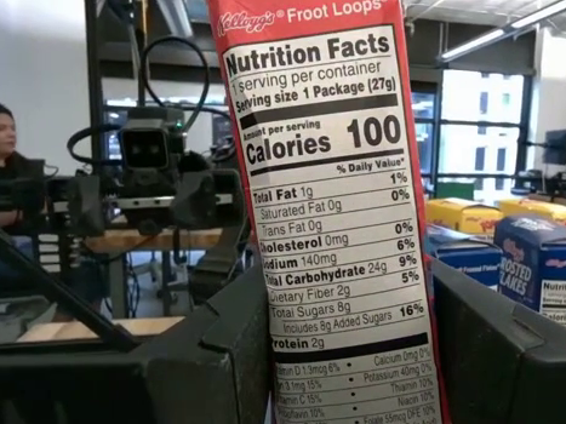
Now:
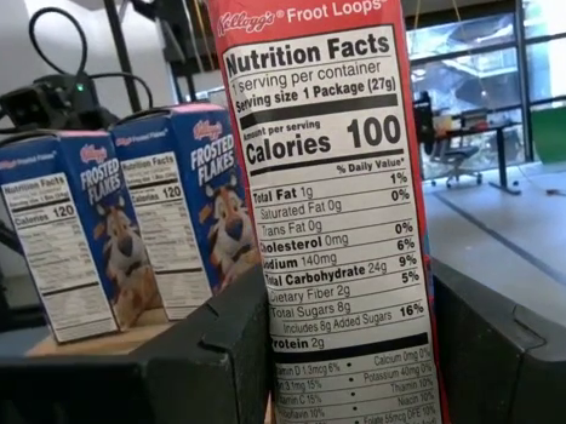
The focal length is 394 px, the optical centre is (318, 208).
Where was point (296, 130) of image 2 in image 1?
moved
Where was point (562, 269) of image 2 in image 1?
hidden
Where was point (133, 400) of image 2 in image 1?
on the gripper
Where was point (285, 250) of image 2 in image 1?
moved
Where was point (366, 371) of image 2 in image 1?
moved
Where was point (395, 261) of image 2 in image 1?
moved
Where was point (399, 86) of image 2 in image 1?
moved
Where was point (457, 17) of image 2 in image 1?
hidden
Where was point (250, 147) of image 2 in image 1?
moved
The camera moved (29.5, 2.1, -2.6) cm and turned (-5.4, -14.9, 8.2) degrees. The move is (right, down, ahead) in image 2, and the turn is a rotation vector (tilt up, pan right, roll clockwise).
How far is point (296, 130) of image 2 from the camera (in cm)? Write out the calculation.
Same point in image 1: it moved, so can't triangulate
Estimated depth ≈ 7.7 cm
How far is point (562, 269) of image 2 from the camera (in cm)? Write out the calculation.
Same point in image 1: hidden, so can't triangulate
Estimated depth ≈ 240.9 cm
